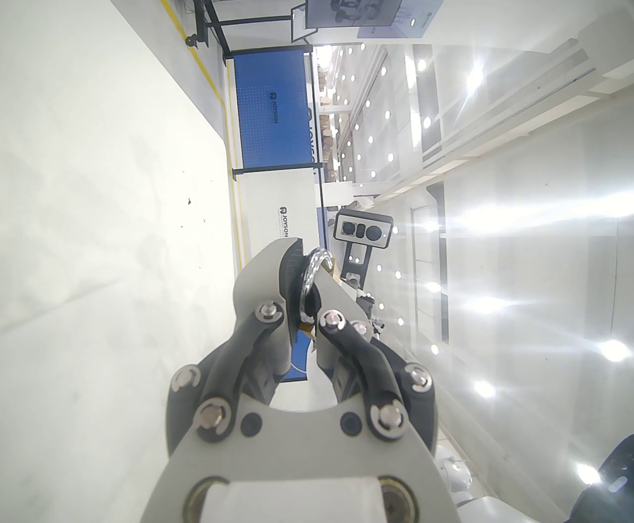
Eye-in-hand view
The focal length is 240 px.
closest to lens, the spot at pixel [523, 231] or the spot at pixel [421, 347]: the spot at pixel [523, 231]
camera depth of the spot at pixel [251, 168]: 10.3 feet
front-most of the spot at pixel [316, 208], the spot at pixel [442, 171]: the spot at pixel [316, 208]
